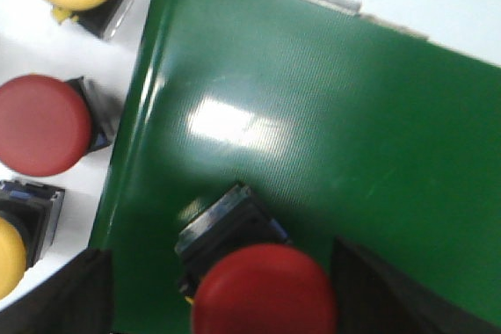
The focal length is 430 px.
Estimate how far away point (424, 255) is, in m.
0.195
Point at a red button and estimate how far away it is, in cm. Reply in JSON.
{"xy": [37, 120], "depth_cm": 16.1}
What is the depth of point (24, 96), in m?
0.159
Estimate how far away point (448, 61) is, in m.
0.180
